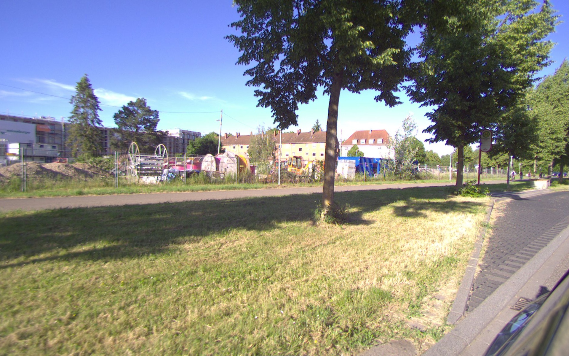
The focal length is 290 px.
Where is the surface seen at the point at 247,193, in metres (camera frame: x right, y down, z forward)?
(-1.68, 0.89, 14.59)

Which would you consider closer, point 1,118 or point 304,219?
point 304,219

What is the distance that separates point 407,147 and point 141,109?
198ft

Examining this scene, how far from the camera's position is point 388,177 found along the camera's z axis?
1217 inches

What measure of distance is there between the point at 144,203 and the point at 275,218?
15.3 ft

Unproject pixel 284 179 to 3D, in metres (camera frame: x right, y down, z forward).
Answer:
(0.29, 0.32, 21.86)

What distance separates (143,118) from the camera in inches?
2672

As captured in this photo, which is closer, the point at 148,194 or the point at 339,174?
the point at 148,194

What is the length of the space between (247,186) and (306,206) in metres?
7.84

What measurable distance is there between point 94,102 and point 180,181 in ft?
190

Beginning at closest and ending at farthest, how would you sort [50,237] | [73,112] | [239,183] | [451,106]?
[50,237] → [451,106] → [239,183] → [73,112]

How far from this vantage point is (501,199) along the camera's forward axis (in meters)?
13.6

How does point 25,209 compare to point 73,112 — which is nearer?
point 25,209

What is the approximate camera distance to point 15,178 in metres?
12.5

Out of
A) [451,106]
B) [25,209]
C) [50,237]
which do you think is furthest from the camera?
[451,106]

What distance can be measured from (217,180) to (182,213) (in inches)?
394

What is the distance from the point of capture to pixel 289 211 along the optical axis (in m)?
9.21

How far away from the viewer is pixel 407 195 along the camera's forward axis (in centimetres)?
1347

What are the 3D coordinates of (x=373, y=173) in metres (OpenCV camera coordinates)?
(9.98, -0.15, 31.72)

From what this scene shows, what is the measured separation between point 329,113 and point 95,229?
6298 mm

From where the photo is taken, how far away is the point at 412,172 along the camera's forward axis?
3428cm

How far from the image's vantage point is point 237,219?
319 inches

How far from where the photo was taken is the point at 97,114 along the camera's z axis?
63.9 m
